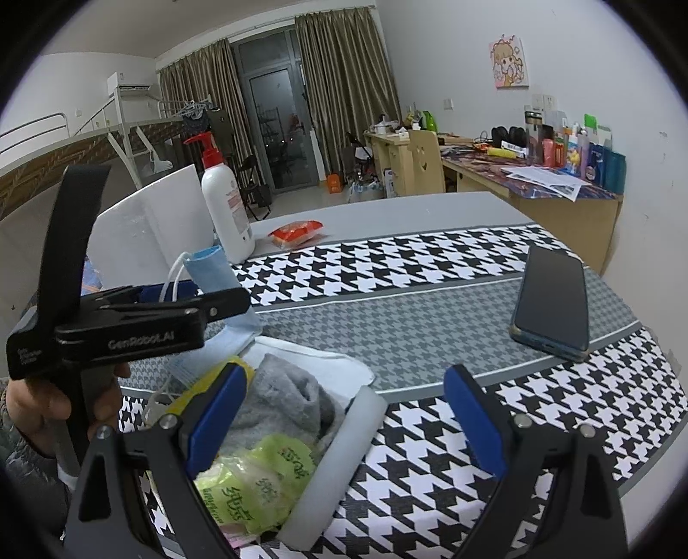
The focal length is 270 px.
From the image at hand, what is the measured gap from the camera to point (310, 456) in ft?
0.403

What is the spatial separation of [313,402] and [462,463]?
95 millimetres

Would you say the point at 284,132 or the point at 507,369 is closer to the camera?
the point at 507,369

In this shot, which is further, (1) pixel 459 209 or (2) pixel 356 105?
(2) pixel 356 105

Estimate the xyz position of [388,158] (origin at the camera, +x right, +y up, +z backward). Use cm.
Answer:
(42.6, 130.5, -228.9)

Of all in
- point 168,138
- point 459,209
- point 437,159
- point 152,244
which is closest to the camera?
point 152,244

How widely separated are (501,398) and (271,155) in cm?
410.8

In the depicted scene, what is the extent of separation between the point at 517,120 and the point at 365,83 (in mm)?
2736

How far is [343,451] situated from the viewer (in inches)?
5.17

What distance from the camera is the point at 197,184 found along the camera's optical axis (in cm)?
38.0

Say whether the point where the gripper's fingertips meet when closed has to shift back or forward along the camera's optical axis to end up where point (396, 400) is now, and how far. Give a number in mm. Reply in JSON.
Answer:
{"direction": "forward", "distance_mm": 34}

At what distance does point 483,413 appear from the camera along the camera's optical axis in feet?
0.241

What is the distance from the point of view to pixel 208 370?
0.597ft

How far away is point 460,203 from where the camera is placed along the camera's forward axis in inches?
16.64

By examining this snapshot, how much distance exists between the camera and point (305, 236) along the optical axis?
0.361 meters

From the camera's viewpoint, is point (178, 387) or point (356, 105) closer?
point (178, 387)

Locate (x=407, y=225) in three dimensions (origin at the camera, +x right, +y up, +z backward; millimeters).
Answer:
(94, 101, -376)

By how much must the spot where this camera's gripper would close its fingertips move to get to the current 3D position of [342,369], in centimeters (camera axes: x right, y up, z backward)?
(-0.2, -2.0, -6.0)

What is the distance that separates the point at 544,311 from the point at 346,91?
3804mm

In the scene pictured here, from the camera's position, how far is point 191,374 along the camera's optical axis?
0.179 m

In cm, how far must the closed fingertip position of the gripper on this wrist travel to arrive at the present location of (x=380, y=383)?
6.0

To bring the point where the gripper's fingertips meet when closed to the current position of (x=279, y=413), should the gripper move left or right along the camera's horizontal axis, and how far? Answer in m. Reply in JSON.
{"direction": "left", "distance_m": 0.037}

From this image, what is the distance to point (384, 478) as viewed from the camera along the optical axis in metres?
0.122

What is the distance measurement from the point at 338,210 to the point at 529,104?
120.6 centimetres

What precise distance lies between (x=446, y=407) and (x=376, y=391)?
0.050 m

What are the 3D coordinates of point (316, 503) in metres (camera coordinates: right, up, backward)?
(-0.015, -0.112, -0.107)

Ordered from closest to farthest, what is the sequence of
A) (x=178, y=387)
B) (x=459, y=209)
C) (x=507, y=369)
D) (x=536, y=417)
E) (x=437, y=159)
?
(x=536, y=417) → (x=507, y=369) → (x=178, y=387) → (x=459, y=209) → (x=437, y=159)
